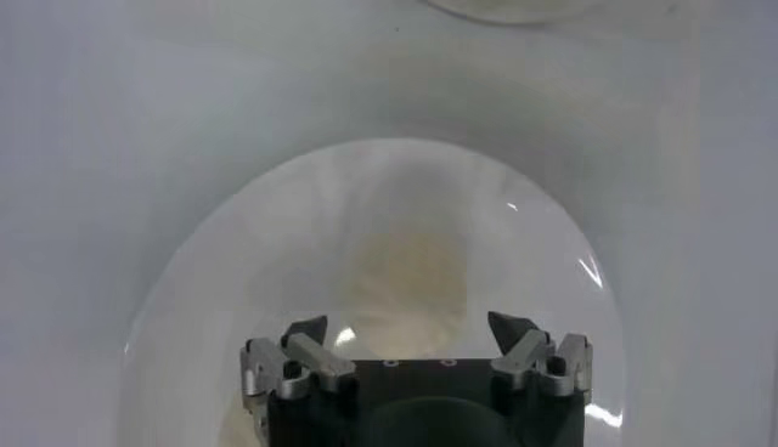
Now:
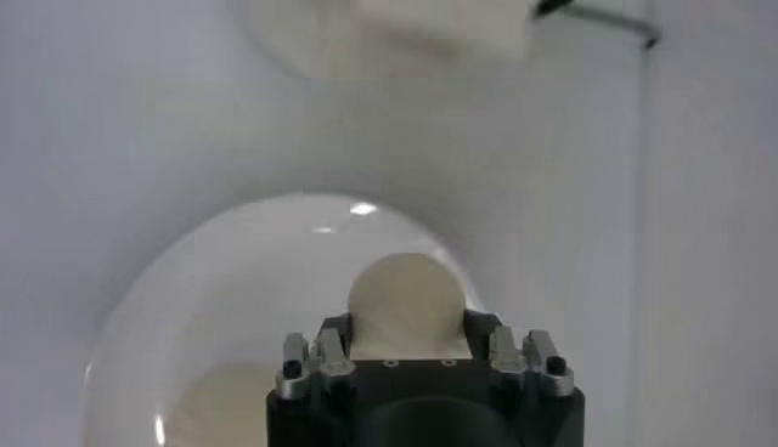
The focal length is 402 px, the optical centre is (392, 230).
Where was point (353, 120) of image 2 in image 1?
[442, 60]
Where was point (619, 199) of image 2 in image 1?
[748, 172]
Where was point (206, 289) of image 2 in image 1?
[266, 258]
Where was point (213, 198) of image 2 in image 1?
[275, 148]
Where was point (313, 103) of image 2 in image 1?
[396, 36]
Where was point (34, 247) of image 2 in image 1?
[64, 198]
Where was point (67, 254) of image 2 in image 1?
[102, 209]
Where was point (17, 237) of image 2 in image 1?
[44, 185]
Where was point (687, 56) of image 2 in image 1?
out of view
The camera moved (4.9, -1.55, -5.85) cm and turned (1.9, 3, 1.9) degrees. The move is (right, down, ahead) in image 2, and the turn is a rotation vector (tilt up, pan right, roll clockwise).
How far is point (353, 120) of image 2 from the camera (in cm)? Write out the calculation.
Same point in image 1: (442, 60)
Lens distortion: small
Without the rotation = (442, 60) rotated by (-1.9, -3, -1.9) degrees = (415, 75)
Disparity in x = 415 − 353 = 62 px
Pixels from centre = 415 − 392 = 23 px
Depth = (focal length × move right − pixels from centre × move ahead) / disparity = (402 × 4.9 − 23 × (-5.85)) / 62 = (1969.8 − (-134.55)) / 62 = 2104.35 / 62 = 33.9 cm
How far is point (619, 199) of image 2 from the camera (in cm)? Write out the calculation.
Same point in image 1: (748, 172)
Lens distortion: small
Without the rotation = (748, 172) rotated by (-1.9, -3, -1.9) degrees = (709, 177)
Disparity in x = 709 − 619 = 90 px
Pixels from centre = 709 − 392 = 317 px
Depth = (focal length × move right − pixels from centre × move ahead) / disparity = (402 × 4.9 − 317 × (-5.85)) / 90 = (1969.8 − (-1854.45)) / 90 = 3824.25 / 90 = 42.5 cm
